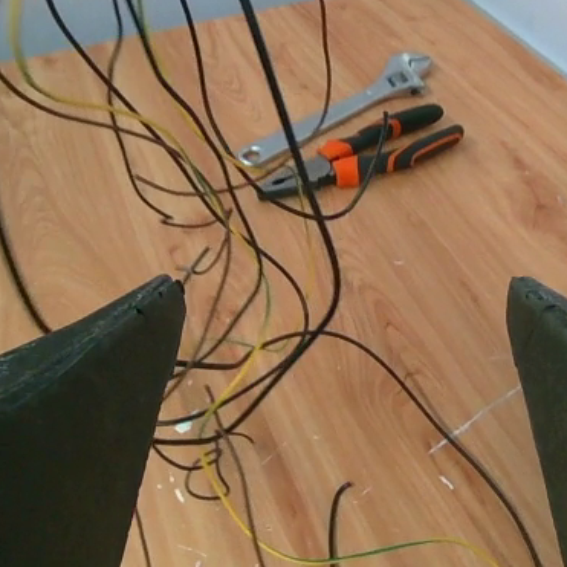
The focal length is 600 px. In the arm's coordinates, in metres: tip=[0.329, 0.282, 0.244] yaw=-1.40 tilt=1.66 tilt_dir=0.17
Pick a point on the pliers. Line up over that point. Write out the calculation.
Pliers: at (340, 165)
Spot straight below the gripper: (313, 562)
Gap right in the image ~ 0.012 m
Gap up in the image ~ 0.296 m
Image right, in the arm's axes = (cos(yaw), sin(yaw)) = (cos(-1.40), sin(-1.40)) = (0.170, -0.985)
Image up, in the arm's axes = (-sin(yaw), cos(yaw)) = (0.985, 0.170)
Move = gap right * image right + gap up * image up = 0.012 * (0.170, -0.985) + 0.296 * (0.985, 0.170) = (0.294, 0.039) m
New position = tip + move = (0.329, 0.282) + (0.294, 0.039) = (0.623, 0.321) m
Length of the move = sqrt(0.294**2 + 0.039**2) = 0.297 m
Lined up already (within 0.02 m)? 0.297 >= 0.02, so no
